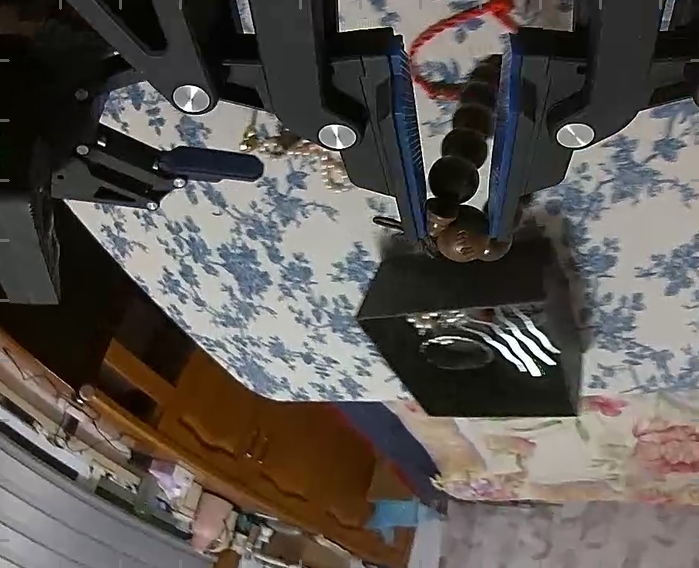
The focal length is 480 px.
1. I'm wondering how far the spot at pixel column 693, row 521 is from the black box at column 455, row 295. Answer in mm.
2021 mm
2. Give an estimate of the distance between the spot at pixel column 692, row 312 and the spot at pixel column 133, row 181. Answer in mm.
373 mm
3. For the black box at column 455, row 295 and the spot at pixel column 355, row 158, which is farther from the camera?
the black box at column 455, row 295
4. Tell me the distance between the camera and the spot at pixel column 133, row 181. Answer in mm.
261 mm
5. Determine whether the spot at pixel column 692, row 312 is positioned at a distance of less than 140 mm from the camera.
no
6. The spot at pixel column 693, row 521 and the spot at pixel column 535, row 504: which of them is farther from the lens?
the spot at pixel column 535, row 504
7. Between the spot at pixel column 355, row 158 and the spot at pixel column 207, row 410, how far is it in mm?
1545 mm
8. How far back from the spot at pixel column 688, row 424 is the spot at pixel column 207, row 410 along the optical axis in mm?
707 mm
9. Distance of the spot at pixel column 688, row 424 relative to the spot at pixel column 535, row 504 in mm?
1381 mm
